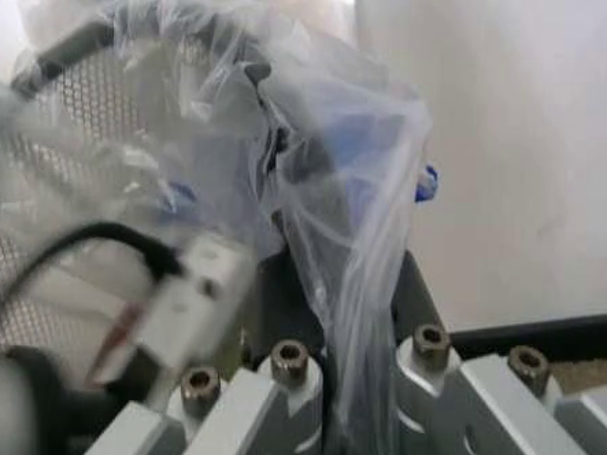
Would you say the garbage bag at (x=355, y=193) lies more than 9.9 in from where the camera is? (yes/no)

No.

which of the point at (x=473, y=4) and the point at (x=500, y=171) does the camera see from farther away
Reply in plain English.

Between the point at (x=473, y=4) and the point at (x=500, y=171), the more distant from the lens is the point at (x=500, y=171).

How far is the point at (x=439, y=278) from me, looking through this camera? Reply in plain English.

Looking through the camera, the point at (x=439, y=278) is about 21.7 in away.

